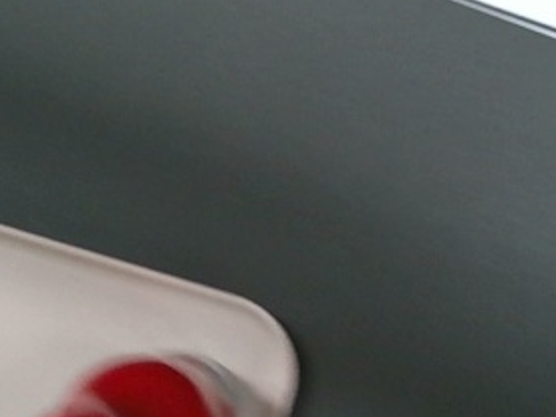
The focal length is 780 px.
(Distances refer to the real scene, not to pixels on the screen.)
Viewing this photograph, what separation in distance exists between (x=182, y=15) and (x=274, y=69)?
0.052 metres

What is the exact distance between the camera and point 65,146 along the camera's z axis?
376mm

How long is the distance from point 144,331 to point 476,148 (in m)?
0.180

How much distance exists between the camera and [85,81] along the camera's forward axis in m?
0.380

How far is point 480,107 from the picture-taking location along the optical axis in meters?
0.379

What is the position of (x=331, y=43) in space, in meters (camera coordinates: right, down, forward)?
(0.025, -0.078, 0.383)

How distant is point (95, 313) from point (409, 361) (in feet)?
0.490

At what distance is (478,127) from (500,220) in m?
0.046

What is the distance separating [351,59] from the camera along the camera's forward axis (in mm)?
382

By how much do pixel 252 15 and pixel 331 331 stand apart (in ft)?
0.512

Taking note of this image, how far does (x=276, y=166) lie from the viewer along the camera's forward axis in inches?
14.74

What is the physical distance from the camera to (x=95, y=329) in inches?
14.18

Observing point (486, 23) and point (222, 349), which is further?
point (486, 23)

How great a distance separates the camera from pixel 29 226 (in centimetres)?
36.9

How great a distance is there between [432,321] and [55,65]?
217 mm

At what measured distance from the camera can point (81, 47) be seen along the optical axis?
0.383 m

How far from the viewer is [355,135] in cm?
37.6

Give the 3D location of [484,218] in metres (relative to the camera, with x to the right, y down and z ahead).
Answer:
(0.098, 0.005, 0.371)

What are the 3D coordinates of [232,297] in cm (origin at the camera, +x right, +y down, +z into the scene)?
(-2.1, 4.2, 36.2)

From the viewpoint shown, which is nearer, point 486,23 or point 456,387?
point 456,387
